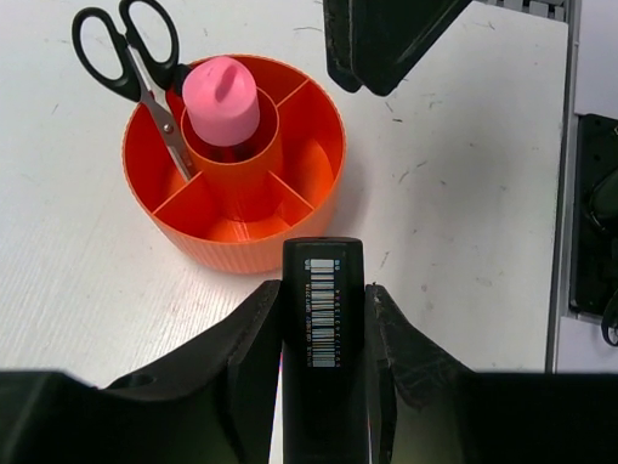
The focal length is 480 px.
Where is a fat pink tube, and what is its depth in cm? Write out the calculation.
Location: (220, 103)
Endpoints: (208, 60), (237, 145)
Span in the image = sqrt((237 - 208)**2 + (145 - 60)**2) = 90 px
Real span ~ 5.0 cm
Distance from the camera = focal length * real span / span in the image = 480 * 5.0 / 90 = 26.7 cm
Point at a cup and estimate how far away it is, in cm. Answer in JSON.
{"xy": [236, 230], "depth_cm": 37.8}
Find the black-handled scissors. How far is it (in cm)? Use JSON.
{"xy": [126, 46], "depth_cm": 31.2}
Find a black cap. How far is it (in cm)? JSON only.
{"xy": [323, 346], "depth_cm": 13.9}
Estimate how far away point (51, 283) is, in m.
0.38
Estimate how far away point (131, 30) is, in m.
0.31
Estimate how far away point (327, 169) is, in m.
0.39
